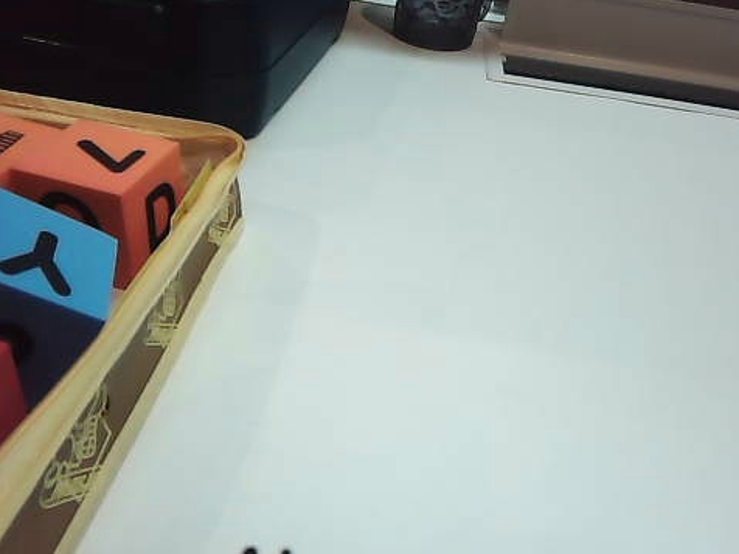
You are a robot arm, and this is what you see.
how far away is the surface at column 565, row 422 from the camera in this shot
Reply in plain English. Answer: The depth at the surface at column 565, row 422 is 28.6 centimetres.
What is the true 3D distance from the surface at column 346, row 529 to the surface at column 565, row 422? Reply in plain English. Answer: As the crow flies, the surface at column 346, row 529 to the surface at column 565, row 422 is 10.5 centimetres.
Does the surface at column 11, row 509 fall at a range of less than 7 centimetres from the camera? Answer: no
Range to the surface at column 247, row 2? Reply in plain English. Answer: In this image, the depth of the surface at column 247, row 2 is roughly 39.4 centimetres.
